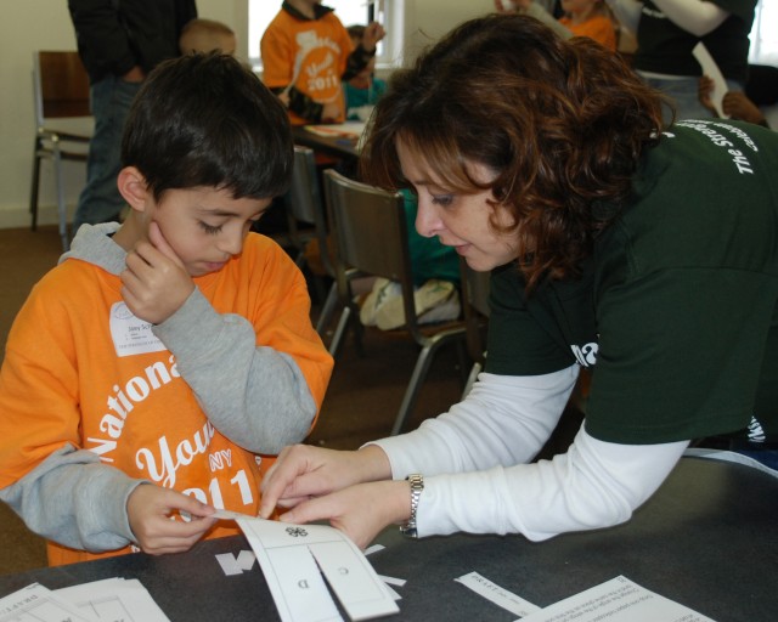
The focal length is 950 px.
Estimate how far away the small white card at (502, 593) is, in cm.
94.1
